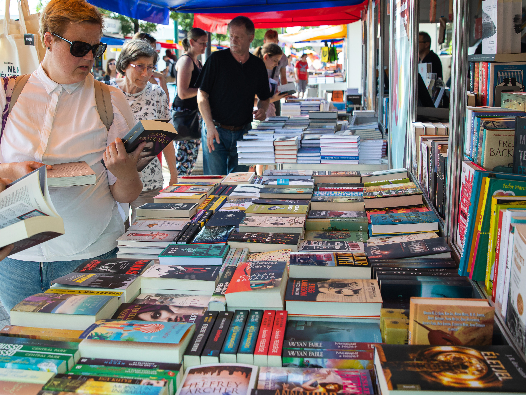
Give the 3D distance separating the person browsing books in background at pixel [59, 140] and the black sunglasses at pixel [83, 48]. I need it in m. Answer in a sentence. The straight-line distance between the person browsing books in background at pixel [59, 140] and the black sunglasses at pixel [83, 48] is 0.24m.
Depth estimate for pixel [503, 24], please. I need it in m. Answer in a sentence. Relative to the camera, pixel [503, 24] sits at a depth of 1.47m.
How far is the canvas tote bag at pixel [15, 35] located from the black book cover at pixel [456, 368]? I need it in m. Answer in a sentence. The real-world distance between the canvas tote bag at pixel [15, 35] and the black book cover at pixel [456, 368] is approximately 1.97m.
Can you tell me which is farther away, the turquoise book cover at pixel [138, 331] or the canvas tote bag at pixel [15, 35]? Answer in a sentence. Of the turquoise book cover at pixel [138, 331] and the canvas tote bag at pixel [15, 35], the one with the larger depth is the canvas tote bag.
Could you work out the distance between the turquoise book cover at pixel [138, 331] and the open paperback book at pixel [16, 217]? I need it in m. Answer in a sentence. The segment joining the turquoise book cover at pixel [138, 331] and the open paperback book at pixel [16, 217] has a length of 0.30m.
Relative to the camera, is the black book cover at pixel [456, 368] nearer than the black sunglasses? yep
